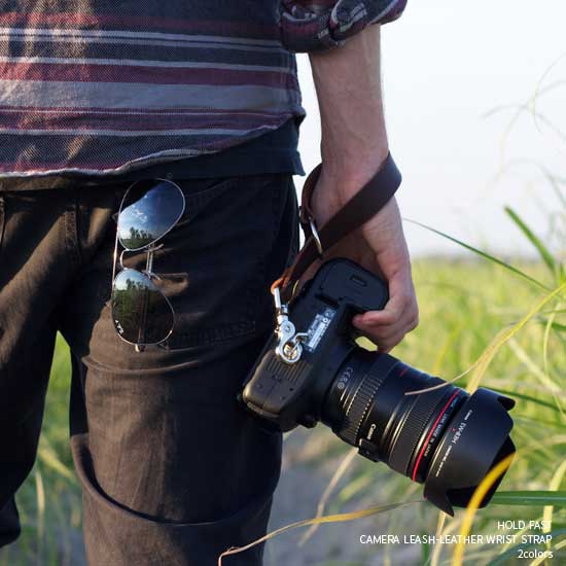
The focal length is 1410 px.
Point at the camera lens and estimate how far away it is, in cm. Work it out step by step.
Pixel: (420, 426)
Edge pixels: (333, 383), (496, 463)
Span in pixels = sqrt((496 - 333)**2 + (463 - 383)**2) = 182 px
Physical span ~ 14.8 cm
Distance from the camera = focal length * physical span / span in pixels = 1410 * 14.8 / 182 = 114.7 cm
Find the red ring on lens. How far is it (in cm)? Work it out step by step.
Pixel: (430, 434)
Edge pixels: (411, 478), (455, 391)
Span in pixels = sqrt((455 - 411)**2 + (478 - 391)**2) = 97 px
Physical span ~ 7.9 cm
Distance from the camera = focal length * physical span / span in pixels = 1410 * 7.9 / 97 = 114.8 cm
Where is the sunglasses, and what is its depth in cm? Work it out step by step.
Pixel: (135, 284)
Edge pixels: (137, 350), (151, 179)
Span in pixels = sqrt((151 - 137)**2 + (350 - 179)**2) = 172 px
Physical span ~ 13.1 cm
Distance from the camera = focal length * physical span / span in pixels = 1410 * 13.1 / 172 = 107.4 cm
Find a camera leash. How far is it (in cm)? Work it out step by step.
Pixel: (326, 242)
Edge pixels: (277, 355), (388, 153)
Span in pixels = sqrt((388 - 277)**2 + (355 - 153)**2) = 230 px
Physical span ~ 18.4 cm
Distance from the camera = focal length * physical span / span in pixels = 1410 * 18.4 / 230 = 112.8 cm
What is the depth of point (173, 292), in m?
1.10
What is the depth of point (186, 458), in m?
1.11
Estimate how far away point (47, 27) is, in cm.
106.3
